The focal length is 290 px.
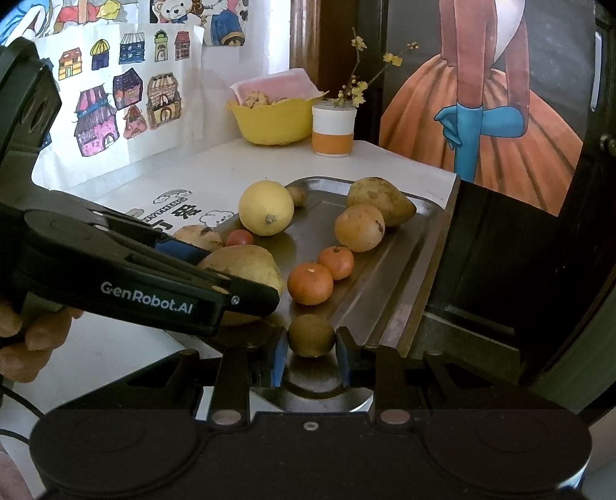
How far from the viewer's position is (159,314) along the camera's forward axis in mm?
89

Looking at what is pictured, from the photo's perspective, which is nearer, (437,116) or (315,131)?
(315,131)

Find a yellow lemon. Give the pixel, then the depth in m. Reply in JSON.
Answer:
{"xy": [265, 208], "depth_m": 0.265}

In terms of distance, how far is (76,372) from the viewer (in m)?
0.152

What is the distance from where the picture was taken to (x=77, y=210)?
11.7 centimetres

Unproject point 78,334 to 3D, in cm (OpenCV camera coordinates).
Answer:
(-19.6, 5.9, 17.9)

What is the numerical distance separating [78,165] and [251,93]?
1.123ft

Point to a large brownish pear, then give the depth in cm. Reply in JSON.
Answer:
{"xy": [246, 269], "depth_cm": 17.7}

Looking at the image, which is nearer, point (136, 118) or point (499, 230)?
point (136, 118)

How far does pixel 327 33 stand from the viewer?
0.531 m

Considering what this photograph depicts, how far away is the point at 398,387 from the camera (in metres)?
0.069

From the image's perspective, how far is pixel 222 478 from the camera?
38mm

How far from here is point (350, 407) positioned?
0.133 meters

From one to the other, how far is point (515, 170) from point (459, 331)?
2.084 feet

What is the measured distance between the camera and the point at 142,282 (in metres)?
0.081

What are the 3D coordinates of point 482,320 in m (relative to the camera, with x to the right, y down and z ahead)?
(0.646, 0.208, 0.936)

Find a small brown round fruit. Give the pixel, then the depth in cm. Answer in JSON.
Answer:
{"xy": [310, 335], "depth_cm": 14.1}

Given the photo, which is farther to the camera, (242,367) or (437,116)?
(437,116)

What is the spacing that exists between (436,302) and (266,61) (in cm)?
98.4

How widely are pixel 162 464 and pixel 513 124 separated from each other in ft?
2.850

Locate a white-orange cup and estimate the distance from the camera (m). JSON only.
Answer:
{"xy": [332, 129], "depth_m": 0.484}

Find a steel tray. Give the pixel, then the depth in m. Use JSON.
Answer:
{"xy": [419, 254], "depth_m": 0.261}
